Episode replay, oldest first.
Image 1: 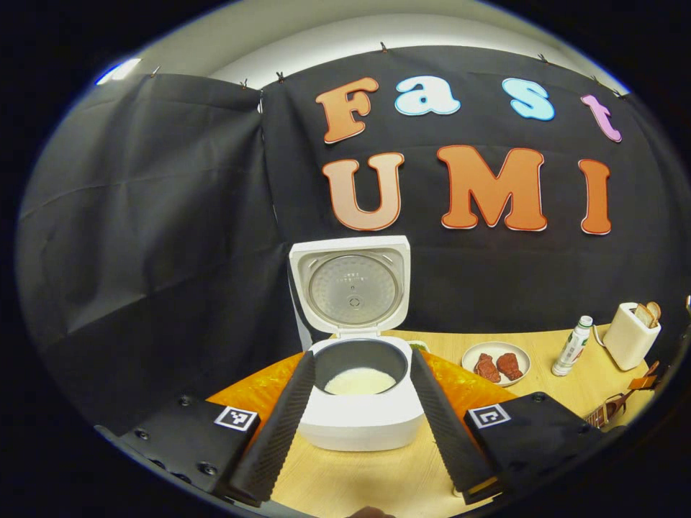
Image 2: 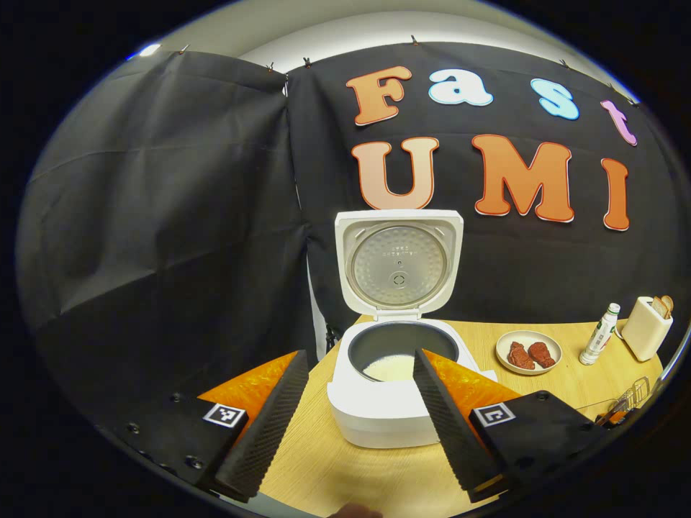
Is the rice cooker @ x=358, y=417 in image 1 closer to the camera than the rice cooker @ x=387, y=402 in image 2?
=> no
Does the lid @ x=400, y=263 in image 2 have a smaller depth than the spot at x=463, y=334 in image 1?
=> yes
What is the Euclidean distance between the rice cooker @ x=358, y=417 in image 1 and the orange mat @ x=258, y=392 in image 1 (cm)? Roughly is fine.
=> 26 cm
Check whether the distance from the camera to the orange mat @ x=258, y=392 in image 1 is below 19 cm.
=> yes
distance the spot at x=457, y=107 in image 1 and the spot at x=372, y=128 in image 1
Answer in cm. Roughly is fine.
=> 32 cm
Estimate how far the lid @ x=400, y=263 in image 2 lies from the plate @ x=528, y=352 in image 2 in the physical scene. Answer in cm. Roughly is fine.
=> 46 cm
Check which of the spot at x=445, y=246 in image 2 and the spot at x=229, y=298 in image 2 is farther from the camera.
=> the spot at x=229, y=298 in image 2
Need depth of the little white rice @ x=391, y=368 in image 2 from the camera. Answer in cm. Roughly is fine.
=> 44 cm
